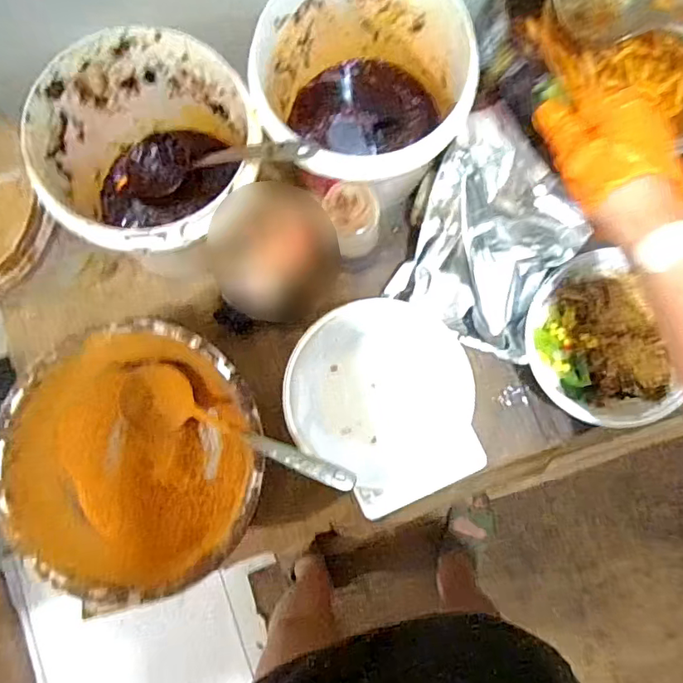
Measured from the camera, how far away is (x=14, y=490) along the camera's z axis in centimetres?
51.7

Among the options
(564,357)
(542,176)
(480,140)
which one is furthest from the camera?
(564,357)

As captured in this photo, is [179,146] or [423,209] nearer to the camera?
[423,209]

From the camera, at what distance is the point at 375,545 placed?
1.387 meters

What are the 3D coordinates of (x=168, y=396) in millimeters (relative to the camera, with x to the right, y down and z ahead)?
(-187, 60, 574)

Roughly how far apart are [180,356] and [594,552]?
4.254ft

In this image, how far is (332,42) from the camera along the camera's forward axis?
0.547 metres

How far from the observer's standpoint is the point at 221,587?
1.453 m

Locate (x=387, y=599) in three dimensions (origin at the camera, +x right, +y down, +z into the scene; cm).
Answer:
(11.8, 66.1, 135.9)

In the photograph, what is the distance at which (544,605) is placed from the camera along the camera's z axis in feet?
4.608

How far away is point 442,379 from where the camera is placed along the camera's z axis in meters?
0.535

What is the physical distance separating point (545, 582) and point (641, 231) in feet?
4.367

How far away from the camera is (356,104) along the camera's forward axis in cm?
58.3

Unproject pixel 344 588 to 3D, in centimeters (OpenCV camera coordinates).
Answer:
(0.8, 64.1, 137.5)

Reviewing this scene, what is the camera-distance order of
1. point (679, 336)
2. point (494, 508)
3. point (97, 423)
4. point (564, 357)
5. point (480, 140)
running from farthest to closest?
point (494, 508) → point (97, 423) → point (564, 357) → point (480, 140) → point (679, 336)

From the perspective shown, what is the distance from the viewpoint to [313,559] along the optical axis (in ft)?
4.507

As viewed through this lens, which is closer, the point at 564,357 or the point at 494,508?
the point at 564,357

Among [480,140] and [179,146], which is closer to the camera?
[480,140]

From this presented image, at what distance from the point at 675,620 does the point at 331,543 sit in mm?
874

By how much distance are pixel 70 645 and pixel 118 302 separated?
1.354 meters

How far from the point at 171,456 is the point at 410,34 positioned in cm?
49.9

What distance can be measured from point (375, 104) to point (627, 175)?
12.84 inches

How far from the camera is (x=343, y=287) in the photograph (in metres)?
0.593
